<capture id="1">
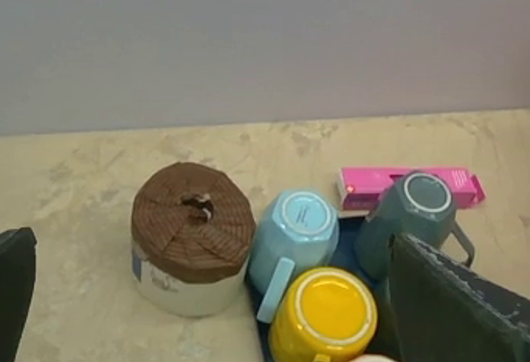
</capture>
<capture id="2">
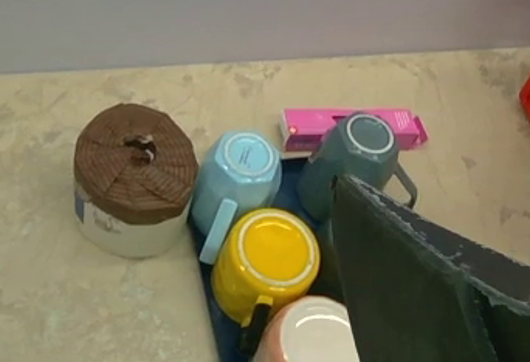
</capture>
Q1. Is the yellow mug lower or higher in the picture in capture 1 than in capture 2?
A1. lower

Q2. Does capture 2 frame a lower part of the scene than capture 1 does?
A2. yes

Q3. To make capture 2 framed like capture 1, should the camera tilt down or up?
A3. up

